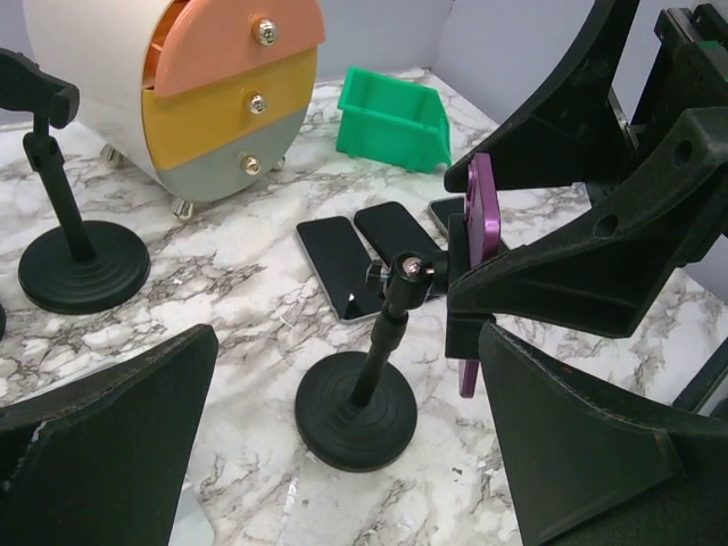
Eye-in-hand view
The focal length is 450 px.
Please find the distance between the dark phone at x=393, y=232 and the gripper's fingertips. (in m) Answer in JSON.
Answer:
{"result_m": 0.421}
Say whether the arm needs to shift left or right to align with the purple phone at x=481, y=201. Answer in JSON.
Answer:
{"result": "right"}
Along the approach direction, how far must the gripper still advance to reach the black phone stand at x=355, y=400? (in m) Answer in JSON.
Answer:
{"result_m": 0.088}
